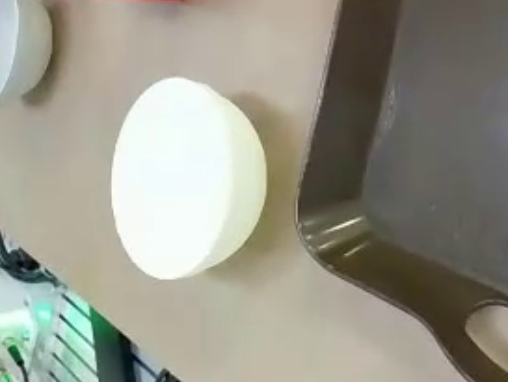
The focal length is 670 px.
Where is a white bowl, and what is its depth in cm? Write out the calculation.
Pixel: (188, 179)
Endpoints: (189, 79), (189, 276)
Size in the image = 276 - 79 = 197 px
Physical size ≈ 10.8 cm
Depth = focal length · physical size / size in the image = 670 · 10.8 / 197 = 36.7 cm
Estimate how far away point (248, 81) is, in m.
0.392
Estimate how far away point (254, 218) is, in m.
0.359
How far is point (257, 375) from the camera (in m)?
0.395
